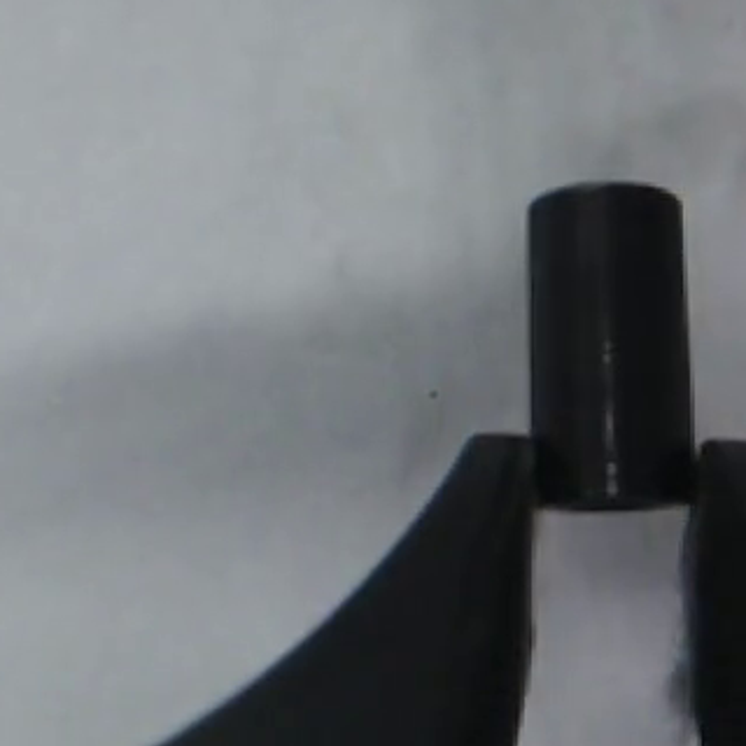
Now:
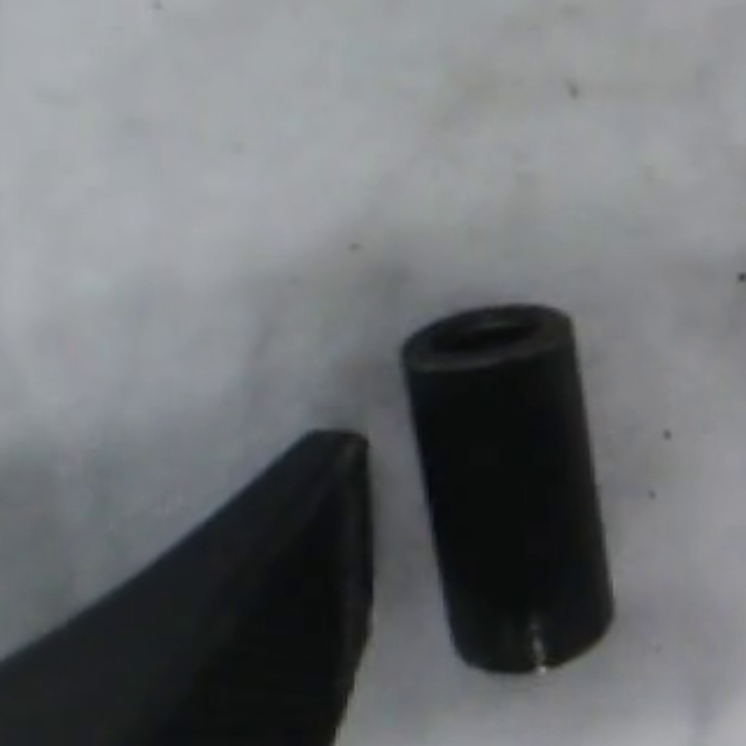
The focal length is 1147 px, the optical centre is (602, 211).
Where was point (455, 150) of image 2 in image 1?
out of view
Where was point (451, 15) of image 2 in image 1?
out of view
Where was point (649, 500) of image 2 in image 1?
out of view
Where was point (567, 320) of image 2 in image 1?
moved
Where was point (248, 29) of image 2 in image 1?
out of view
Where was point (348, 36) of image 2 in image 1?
out of view
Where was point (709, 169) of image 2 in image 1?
out of view
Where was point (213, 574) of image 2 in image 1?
on the gripper
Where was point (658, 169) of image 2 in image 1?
out of view
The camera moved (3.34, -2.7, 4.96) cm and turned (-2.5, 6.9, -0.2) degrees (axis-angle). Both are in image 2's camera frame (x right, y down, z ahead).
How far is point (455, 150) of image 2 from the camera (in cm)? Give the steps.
Same point in image 1: out of view, so can't triangulate
Estimated depth ≈ 11.8 cm
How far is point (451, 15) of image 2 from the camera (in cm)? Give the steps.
Same point in image 1: out of view, so can't triangulate
Estimated depth ≈ 11.6 cm
